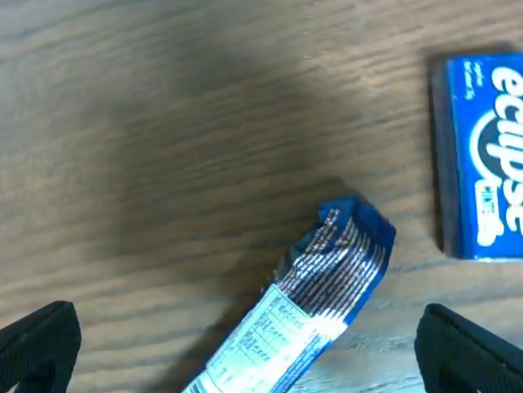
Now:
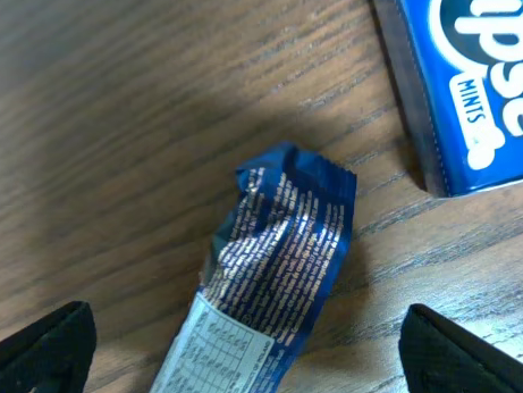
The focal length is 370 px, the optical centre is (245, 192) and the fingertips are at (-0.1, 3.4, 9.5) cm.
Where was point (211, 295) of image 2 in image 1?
[284, 287]
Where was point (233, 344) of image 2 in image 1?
[293, 323]
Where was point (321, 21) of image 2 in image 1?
[393, 116]
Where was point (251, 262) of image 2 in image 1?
[318, 271]
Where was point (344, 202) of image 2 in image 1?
[385, 246]
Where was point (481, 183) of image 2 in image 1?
[483, 255]
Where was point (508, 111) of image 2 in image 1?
[510, 213]
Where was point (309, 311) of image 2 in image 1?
[349, 314]
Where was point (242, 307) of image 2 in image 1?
[305, 299]
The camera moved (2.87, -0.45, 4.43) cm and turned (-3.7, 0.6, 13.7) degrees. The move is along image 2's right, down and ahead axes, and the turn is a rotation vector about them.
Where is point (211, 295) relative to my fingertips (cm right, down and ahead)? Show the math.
Same point in image 1: (284, 287)
Lens distortion: small
Without the rotation = (284, 287) rotated by (3.7, -0.6, -13.7) degrees = (298, 251)
Parallax in x = 298 − 211 = 87 px
Pixels from centre = 298 − 245 = 53 px
Depth = (focal length × move right − pixels from centre × move ahead) ÷ parallax = (370 × 2.87 − 53 × 4.43) ÷ 87 = (1061.9 − 234.79) ÷ 87 = 827.11 ÷ 87 = 9.5 cm
Right of the camera = (x − centre x) × depth ÷ focal length = (211 − 245) × 9.5 ÷ 370 = -0.9 cm
Down from the camera = (y − centre y) × depth ÷ focal length = (295 − 192) × 9.5 ÷ 370 = 2.6 cm
From the fingertips = (right, down, depth) − fingertips = (-0.9, 2.6, 9.5) − (-0.1, 3.4, 9.5) = (-0.8, -0.8, 0.0) cm
Between the fingers? yes
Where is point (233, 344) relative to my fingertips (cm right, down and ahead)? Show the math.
Same point in image 1: (293, 323)
Lens distortion: small
Without the rotation = (293, 323) rotated by (3.7, -0.6, -13.7) degrees = (314, 283)
Parallax in x = 314 − 233 = 81 px
Pixels from centre = 314 − 245 = 69 px
Depth = (focal length × move right − pixels from centre × move ahead) ÷ parallax = (370 × 2.87 − 69 × 4.43) ÷ 81 = (1061.9 − 305.67) ÷ 81 = 756.23 ÷ 81 = 9.3 cm
Right of the camera = (x − centre x) × depth ÷ focal length = (233 − 245) × 9.3 ÷ 370 = -0.3 cm
Down from the camera = (y − centre y) × depth ÷ focal length = (344 − 192) × 9.3 ÷ 370 = 3.8 cm
From the fingertips = (right, down, depth) − fingertips = (-0.3, 3.8, 9.3) − (-0.1, 3.4, 9.5) = (-0.2, 0.4, -0.2) cm
Between the fingers? yes
